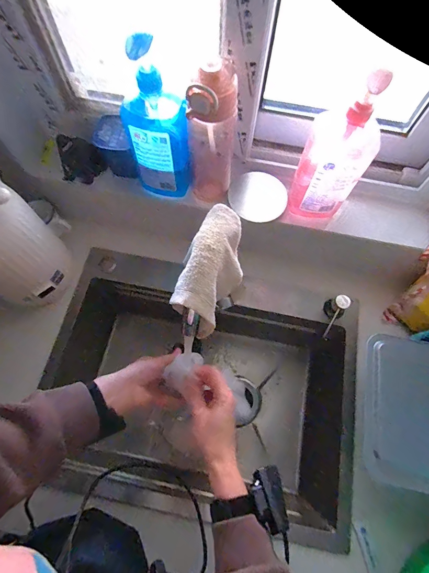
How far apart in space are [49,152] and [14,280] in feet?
0.87

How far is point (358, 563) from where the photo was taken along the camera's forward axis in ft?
1.77

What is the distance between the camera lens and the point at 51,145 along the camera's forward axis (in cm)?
61.7

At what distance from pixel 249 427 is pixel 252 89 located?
73.1 cm

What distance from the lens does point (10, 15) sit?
0.46m

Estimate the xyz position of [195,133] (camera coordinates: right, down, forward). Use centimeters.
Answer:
(-3.1, -25.0, 52.0)

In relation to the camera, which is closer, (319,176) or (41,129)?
(319,176)

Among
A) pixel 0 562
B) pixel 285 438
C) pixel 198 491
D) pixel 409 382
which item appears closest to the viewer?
pixel 0 562

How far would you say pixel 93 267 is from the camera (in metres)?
0.71

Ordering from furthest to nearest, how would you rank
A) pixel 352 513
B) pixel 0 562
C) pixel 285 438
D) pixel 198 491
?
1. pixel 285 438
2. pixel 352 513
3. pixel 198 491
4. pixel 0 562

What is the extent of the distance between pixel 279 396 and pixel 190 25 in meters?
0.87

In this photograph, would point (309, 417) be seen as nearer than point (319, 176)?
No

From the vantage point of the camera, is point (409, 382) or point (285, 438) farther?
point (285, 438)

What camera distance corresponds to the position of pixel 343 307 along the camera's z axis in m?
0.63

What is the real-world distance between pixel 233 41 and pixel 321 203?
281 millimetres

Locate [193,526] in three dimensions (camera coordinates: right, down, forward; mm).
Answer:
(-31, 355, 472)

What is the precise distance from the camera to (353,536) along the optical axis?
54.9 cm

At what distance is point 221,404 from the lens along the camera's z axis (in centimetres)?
44.4

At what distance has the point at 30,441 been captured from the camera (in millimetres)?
366

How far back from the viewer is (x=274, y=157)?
0.62 meters

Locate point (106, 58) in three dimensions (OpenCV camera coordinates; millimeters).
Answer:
(-218, -463, 648)

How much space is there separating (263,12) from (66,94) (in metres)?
0.38

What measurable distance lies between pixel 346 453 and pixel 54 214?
2.504 feet
